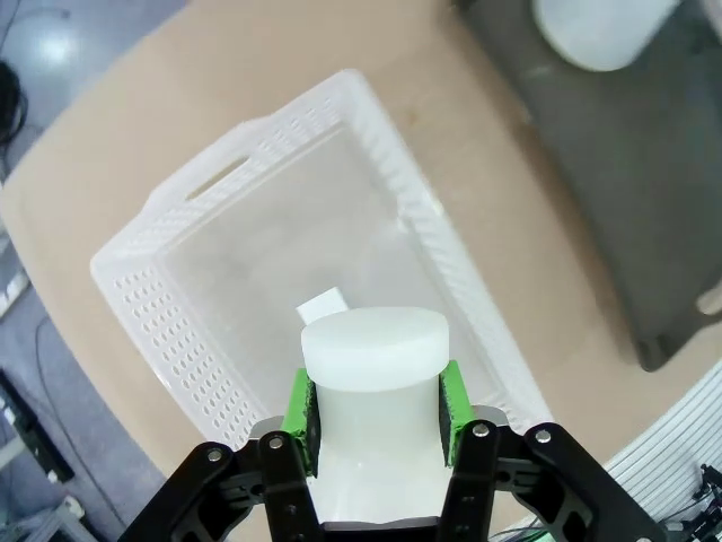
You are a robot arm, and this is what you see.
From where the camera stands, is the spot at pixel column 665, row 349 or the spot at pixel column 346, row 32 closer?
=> the spot at pixel column 346, row 32
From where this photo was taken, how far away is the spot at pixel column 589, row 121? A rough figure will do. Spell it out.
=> eleven inches
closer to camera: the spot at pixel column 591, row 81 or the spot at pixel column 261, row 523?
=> the spot at pixel column 591, row 81
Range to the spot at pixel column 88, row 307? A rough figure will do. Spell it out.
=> twelve inches
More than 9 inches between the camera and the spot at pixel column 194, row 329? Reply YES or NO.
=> YES
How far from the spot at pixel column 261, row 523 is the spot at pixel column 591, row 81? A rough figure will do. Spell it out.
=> twenty inches
